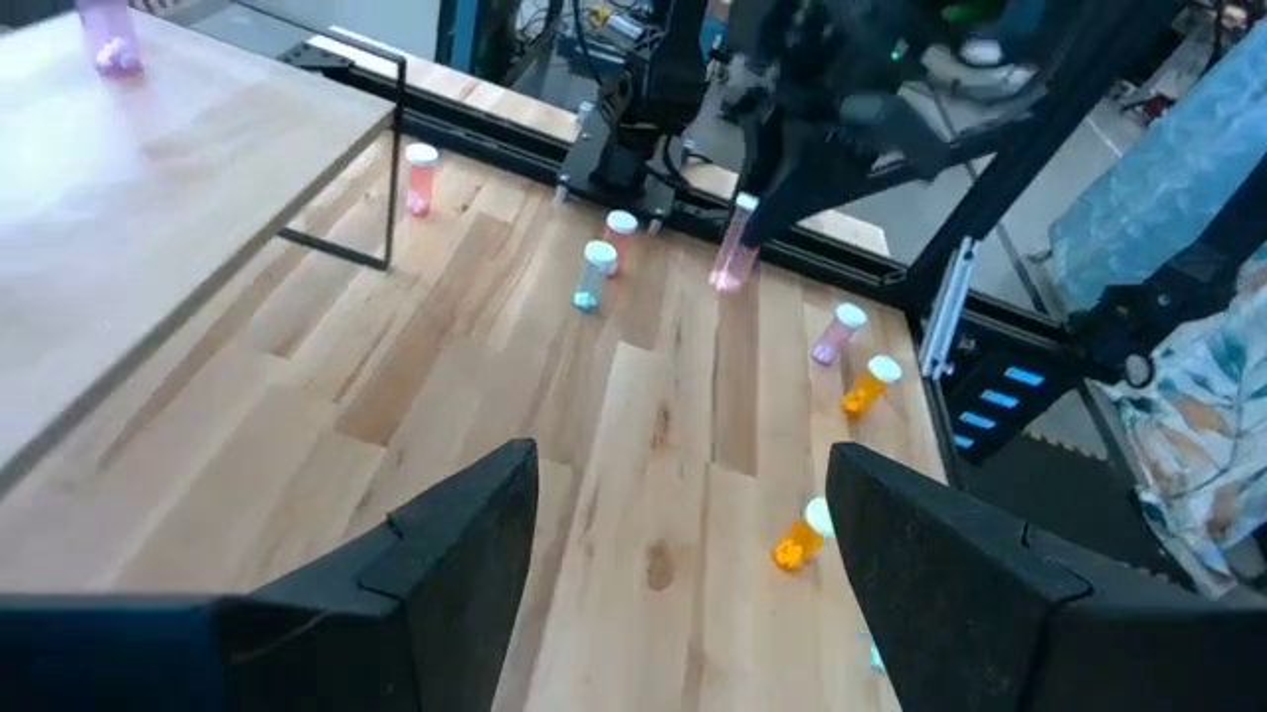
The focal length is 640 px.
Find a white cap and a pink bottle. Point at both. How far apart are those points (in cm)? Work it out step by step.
White cap: at (622, 224), depth ≈ 59.1 cm
Pink bottle: at (846, 323), depth ≈ 59.7 cm
Gap in the image plane ≈ 22.7 cm
Depth gap = 59.7 - 59.1 = 0.6 cm
Straight-line distance = sqrt(gap in the image plane^2 + depth gap^2) = sqrt(22.7^2 + 0.6^2) = 22.7 cm
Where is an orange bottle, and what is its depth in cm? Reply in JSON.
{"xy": [812, 531], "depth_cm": 42.2}
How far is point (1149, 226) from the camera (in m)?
2.382
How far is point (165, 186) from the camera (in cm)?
32.2
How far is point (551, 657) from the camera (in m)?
0.370
